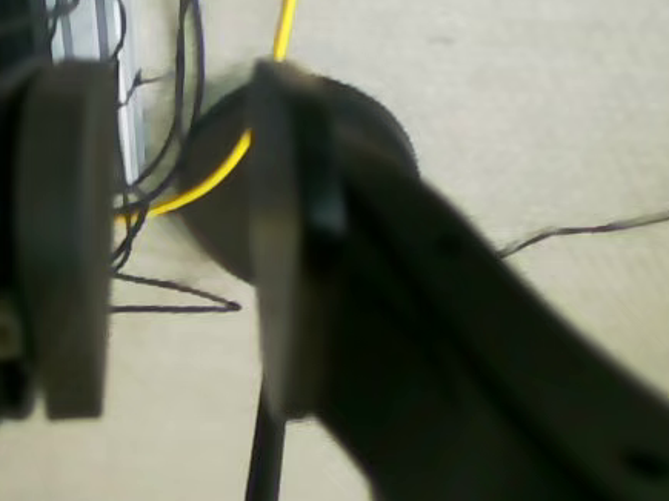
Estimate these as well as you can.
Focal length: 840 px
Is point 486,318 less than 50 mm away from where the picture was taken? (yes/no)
no
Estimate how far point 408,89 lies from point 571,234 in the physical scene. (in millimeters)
204 mm
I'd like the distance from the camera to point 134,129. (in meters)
0.736 m
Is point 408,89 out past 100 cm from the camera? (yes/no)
no
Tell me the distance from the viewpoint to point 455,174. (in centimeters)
76.2 cm
